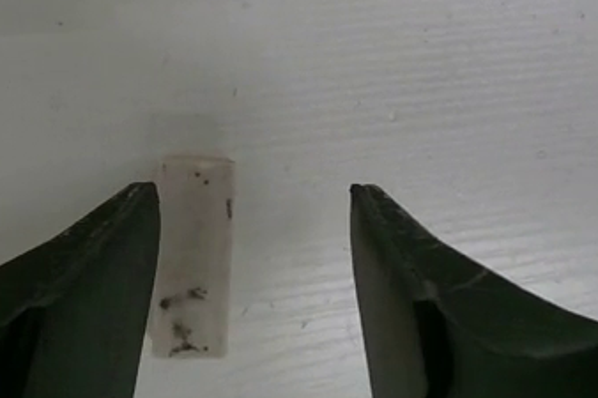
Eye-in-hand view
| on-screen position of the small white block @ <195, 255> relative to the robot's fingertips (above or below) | Below. |
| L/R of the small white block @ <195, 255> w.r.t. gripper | Left. |
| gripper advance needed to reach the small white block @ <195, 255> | 0.7 cm. |
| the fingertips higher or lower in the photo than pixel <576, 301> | Higher. |
